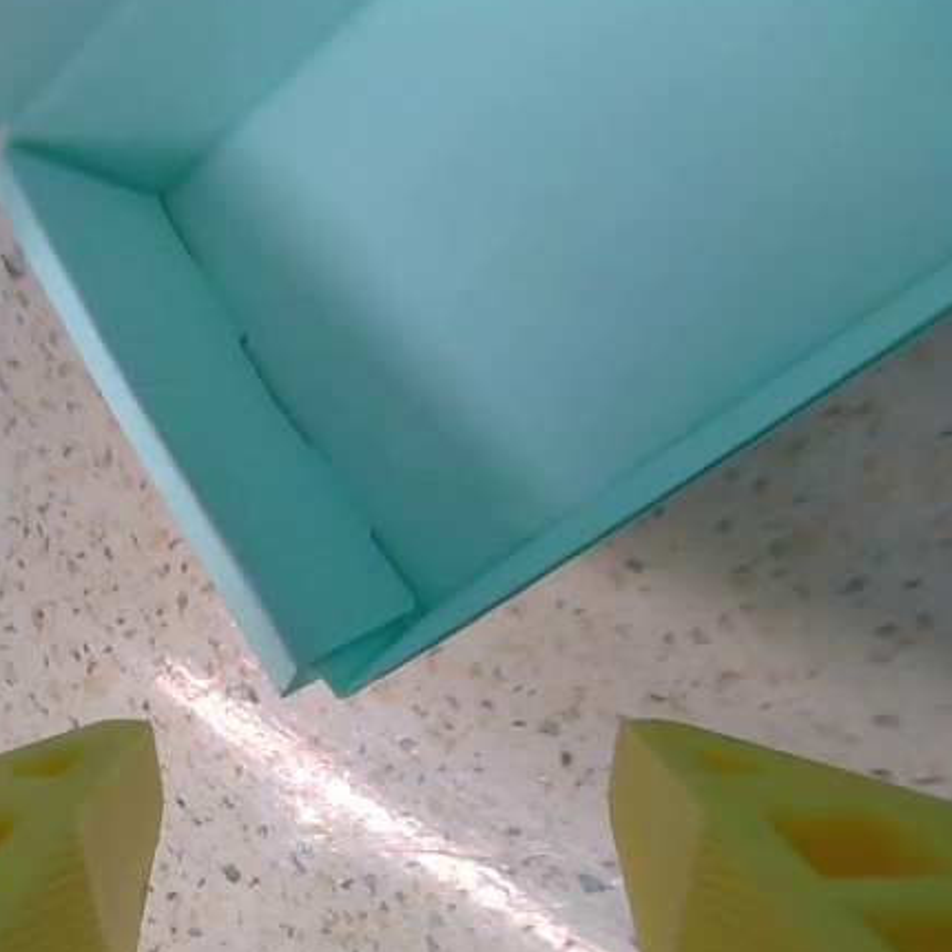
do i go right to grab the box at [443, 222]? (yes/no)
Yes.
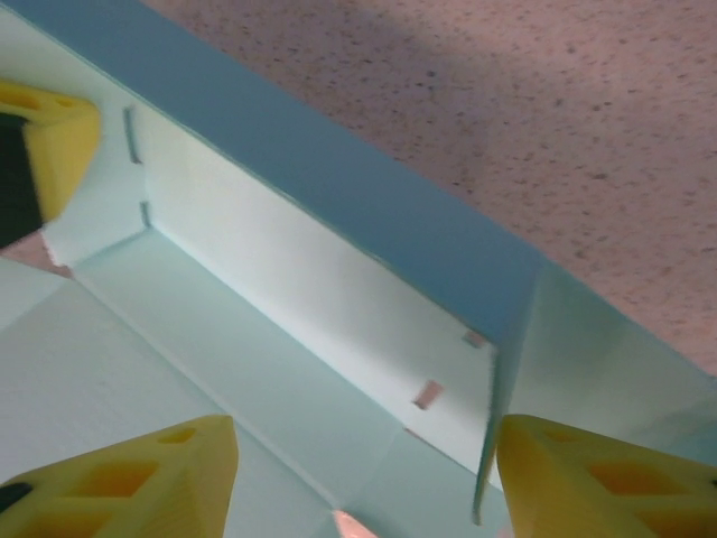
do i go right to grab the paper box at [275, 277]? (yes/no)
No.
